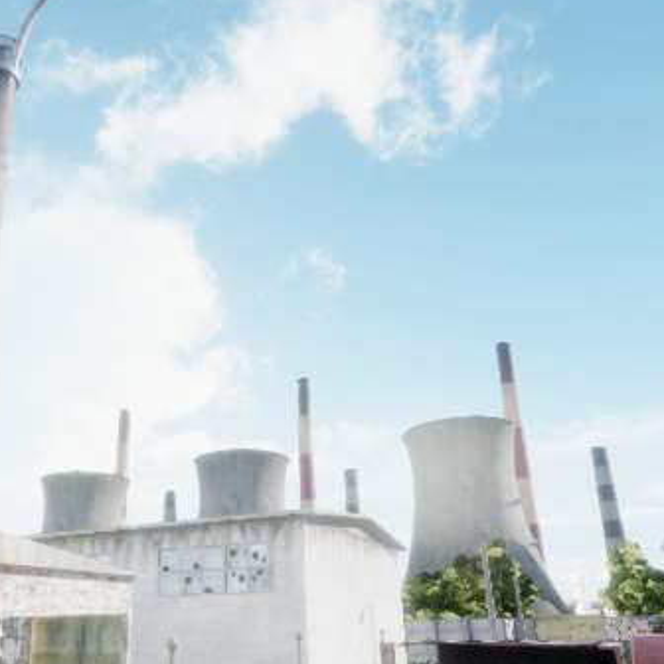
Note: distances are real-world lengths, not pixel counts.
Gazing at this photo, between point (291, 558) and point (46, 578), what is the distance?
42.9 ft

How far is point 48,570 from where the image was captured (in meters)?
13.2

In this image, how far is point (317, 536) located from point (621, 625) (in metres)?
20.5

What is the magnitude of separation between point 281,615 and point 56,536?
12504 millimetres

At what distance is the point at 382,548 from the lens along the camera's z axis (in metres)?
35.9

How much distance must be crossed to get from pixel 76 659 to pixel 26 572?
2.28 meters

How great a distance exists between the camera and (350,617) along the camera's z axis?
28.4 m

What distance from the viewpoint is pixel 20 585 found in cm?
1234

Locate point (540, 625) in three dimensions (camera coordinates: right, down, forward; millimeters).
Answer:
(18913, 27410, 56999)

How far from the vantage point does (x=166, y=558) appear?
137 feet

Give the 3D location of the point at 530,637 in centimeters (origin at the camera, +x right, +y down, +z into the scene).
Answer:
(1804, 2851, 5681)

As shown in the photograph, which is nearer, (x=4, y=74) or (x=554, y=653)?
(x=4, y=74)

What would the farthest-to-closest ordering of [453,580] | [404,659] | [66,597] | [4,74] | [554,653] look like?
[453,580] → [404,659] → [554,653] → [66,597] → [4,74]

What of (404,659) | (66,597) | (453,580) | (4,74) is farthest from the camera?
(453,580)

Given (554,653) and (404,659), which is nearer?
(554,653)

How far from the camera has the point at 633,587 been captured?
63070 mm

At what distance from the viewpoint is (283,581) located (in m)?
24.3

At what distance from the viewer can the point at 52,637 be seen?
12003 mm

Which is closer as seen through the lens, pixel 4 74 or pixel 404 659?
pixel 4 74

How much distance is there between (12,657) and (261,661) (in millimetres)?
13189

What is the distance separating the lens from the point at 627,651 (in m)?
18.9

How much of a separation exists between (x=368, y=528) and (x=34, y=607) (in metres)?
23.6

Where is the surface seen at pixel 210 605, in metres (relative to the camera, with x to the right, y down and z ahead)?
(-5.18, 11.67, 24.88)
